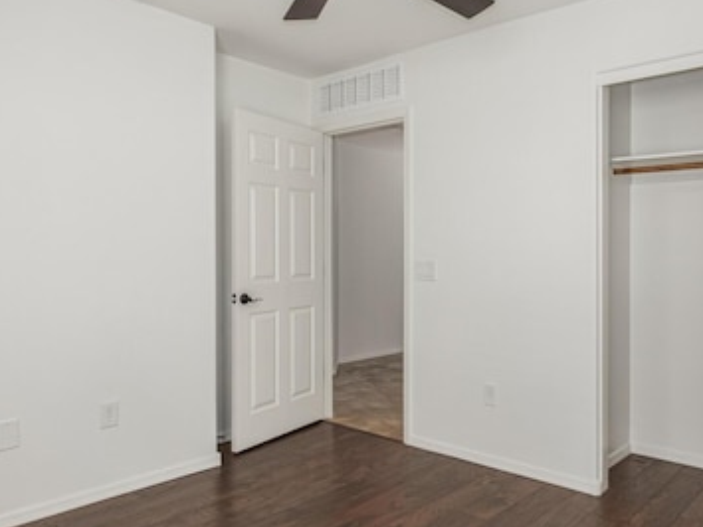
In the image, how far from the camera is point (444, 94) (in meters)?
3.58

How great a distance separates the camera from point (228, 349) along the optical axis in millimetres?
4110

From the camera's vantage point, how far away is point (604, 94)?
2.88 meters

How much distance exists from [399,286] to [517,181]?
4044 millimetres

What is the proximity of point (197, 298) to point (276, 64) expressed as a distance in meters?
1.75

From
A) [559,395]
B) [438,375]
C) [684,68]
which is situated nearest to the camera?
[684,68]

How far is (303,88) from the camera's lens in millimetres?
4494

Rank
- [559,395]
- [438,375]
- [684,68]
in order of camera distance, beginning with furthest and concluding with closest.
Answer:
[438,375], [559,395], [684,68]

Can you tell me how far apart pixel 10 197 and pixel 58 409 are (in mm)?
1030

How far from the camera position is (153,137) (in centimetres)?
342

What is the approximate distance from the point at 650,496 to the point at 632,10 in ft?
8.05

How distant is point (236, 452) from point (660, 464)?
2.55m

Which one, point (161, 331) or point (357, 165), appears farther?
point (357, 165)

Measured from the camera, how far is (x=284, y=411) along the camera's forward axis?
13.4ft

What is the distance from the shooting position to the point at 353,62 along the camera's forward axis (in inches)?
160

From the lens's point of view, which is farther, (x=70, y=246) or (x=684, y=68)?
(x=70, y=246)

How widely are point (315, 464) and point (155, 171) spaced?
74.9 inches

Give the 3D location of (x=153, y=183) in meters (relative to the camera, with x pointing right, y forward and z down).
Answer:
(-1.06, 3.42, -0.44)

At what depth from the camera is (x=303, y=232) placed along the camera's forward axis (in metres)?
4.23

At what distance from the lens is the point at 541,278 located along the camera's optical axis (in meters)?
3.12

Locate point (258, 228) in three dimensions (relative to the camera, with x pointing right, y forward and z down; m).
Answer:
(-0.57, 3.91, -0.23)

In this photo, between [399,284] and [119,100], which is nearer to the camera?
[119,100]

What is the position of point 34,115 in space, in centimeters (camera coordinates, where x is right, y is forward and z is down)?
(-147, 302, -70)
